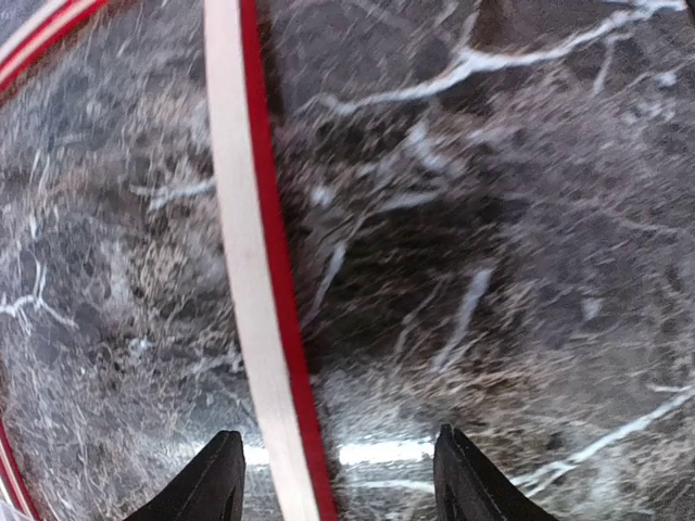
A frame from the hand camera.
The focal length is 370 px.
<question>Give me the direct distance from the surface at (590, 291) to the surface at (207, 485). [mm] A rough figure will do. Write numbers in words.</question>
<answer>One hundred thirty-seven millimetres.</answer>
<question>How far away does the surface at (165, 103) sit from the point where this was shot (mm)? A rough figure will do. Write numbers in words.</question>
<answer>One hundred fifty-six millimetres.</answer>
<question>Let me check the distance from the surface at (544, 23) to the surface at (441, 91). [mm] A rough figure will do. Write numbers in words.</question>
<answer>Fifty-eight millimetres.</answer>
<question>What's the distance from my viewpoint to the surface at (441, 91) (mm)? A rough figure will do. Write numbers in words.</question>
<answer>One hundred twenty-seven millimetres.</answer>
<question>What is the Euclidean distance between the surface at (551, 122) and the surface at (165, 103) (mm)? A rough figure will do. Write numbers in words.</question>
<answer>One hundred seventy millimetres.</answer>
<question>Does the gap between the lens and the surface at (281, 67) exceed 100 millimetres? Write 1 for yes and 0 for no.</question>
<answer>1</answer>
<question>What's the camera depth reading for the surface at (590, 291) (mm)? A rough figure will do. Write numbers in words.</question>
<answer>One hundred sixteen millimetres.</answer>
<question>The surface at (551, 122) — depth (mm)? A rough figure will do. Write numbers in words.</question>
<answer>One hundred seventeen millimetres.</answer>
